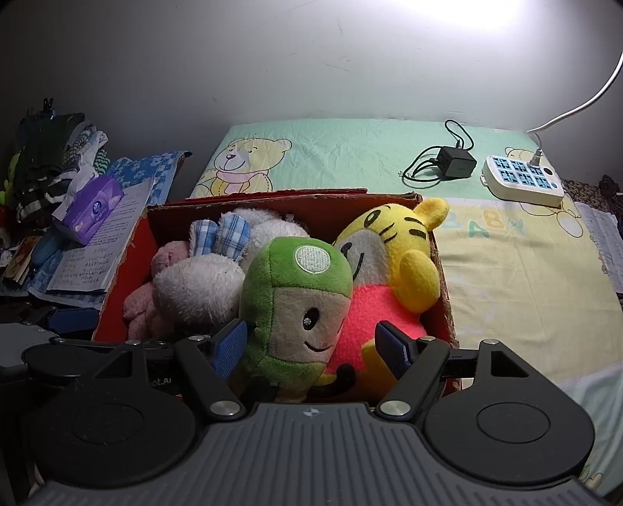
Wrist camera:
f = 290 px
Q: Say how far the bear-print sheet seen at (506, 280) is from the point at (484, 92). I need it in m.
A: ~0.459 metres.
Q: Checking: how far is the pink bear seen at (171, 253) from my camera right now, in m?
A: ~0.255 metres.
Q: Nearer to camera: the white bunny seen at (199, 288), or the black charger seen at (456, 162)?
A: The white bunny.
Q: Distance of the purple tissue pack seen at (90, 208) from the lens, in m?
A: ~0.454 metres.
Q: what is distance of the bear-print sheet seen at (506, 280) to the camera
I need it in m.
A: ~0.333 metres.
